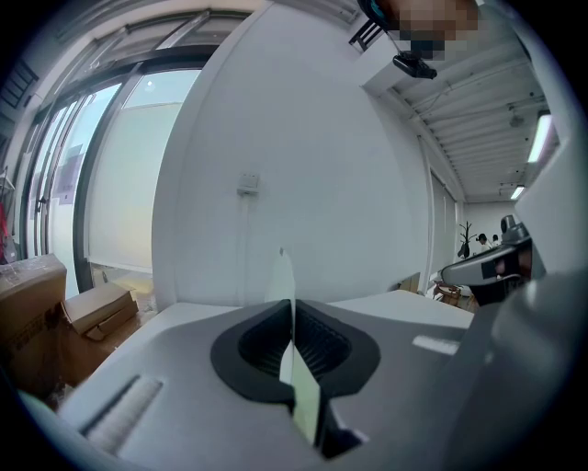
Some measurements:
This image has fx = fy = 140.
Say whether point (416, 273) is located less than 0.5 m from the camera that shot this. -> no
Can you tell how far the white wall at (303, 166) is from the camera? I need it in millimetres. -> That's 621 mm.
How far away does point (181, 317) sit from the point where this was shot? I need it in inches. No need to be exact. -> Approximately 14 in.
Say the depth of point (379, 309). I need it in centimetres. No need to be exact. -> About 50 cm from the camera.
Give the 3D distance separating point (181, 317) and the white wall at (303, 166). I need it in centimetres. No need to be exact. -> Close to 79 cm.
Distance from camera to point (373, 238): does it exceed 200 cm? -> no
